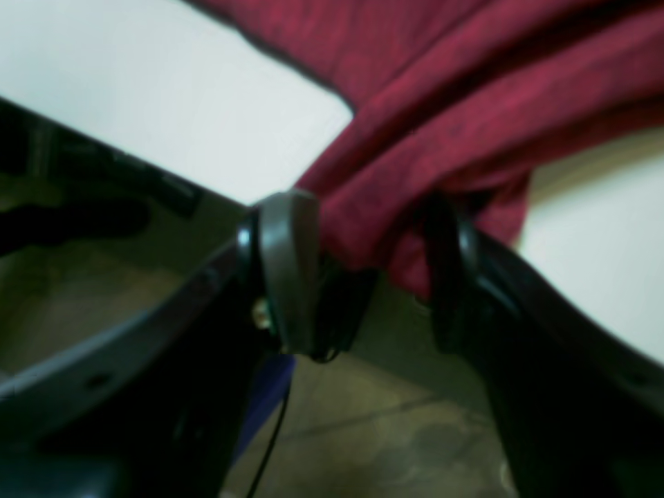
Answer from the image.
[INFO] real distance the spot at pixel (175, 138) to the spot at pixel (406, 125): 0.092 m
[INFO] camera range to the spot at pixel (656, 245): 0.117 m
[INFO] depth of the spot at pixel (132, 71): 0.150 m
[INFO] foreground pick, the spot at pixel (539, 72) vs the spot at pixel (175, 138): The spot at pixel (539, 72)
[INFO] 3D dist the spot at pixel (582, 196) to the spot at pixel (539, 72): 0.044 m
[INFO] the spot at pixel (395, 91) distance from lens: 0.108 m
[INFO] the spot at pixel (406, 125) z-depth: 0.111 m
